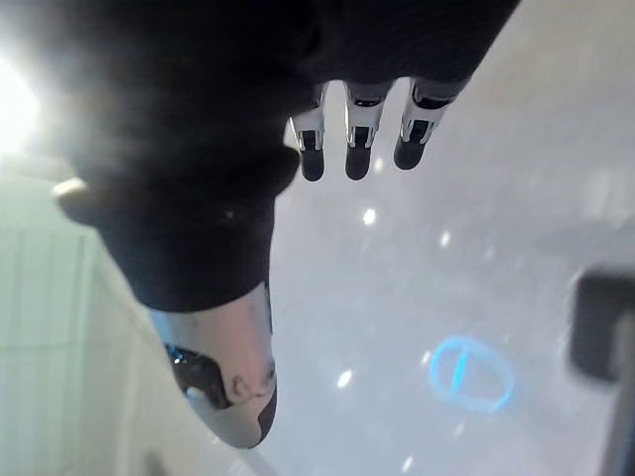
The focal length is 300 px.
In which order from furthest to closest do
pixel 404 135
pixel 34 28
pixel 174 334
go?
pixel 404 135
pixel 174 334
pixel 34 28

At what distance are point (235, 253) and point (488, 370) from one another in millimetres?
179

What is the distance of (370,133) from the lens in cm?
15.2

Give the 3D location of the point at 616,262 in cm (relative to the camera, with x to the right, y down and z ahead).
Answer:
(15.4, 0.6, 14.7)

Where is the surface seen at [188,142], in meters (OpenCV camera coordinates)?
(-0.019, -0.016, 0.046)

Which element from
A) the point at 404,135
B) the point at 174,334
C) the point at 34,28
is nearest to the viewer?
the point at 34,28

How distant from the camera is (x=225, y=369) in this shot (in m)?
0.069

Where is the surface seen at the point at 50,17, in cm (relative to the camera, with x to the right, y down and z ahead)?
(-3.2, -2.9, 3.6)

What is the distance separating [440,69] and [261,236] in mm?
57

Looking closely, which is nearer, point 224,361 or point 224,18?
point 224,18

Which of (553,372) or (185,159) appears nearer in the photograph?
(185,159)

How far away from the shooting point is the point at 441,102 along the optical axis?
4.39 inches

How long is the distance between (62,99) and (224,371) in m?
0.058

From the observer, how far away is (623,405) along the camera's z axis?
13.4 cm

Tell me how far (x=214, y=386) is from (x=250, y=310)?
0.064ft

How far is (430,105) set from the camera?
0.115 meters

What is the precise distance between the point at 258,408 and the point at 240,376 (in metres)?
0.015

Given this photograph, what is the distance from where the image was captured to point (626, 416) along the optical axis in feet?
0.434

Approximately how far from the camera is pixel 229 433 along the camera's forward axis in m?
0.082

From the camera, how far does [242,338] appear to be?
2.87 inches

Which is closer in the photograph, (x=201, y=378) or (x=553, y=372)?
(x=201, y=378)

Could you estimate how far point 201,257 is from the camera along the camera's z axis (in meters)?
0.056
